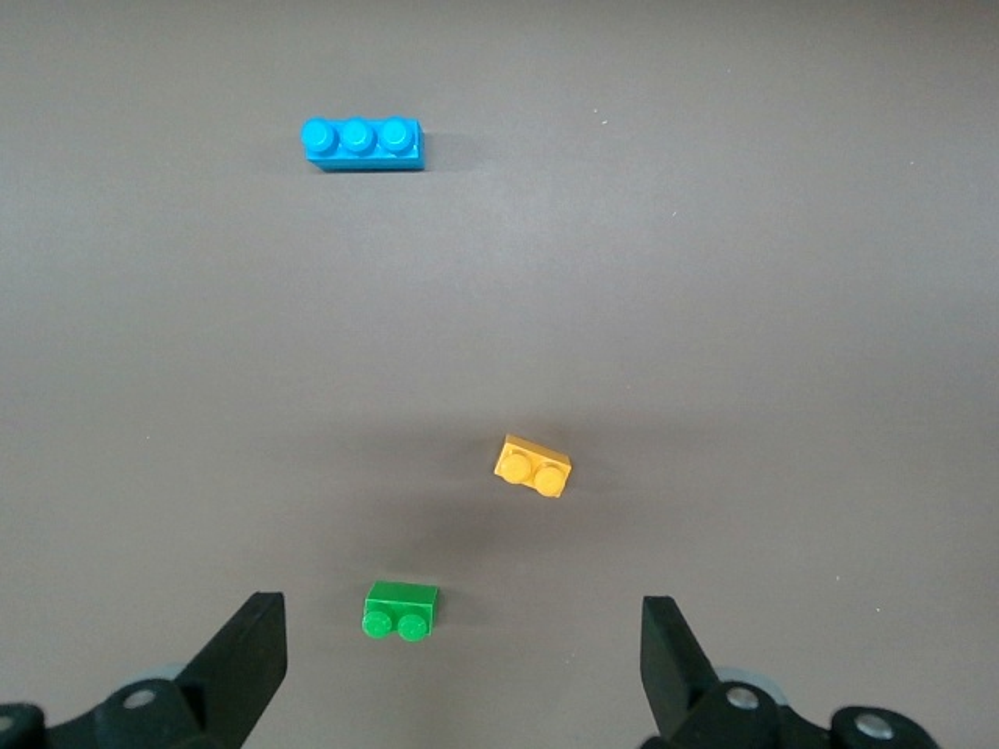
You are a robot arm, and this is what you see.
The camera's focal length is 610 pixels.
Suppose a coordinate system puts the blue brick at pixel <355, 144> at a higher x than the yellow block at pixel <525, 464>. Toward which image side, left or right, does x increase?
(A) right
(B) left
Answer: (B) left
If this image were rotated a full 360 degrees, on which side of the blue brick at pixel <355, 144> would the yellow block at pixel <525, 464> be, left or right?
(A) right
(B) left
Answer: (A) right
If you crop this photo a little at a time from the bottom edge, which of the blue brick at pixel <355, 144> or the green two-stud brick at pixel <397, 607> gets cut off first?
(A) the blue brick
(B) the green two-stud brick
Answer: (B) the green two-stud brick
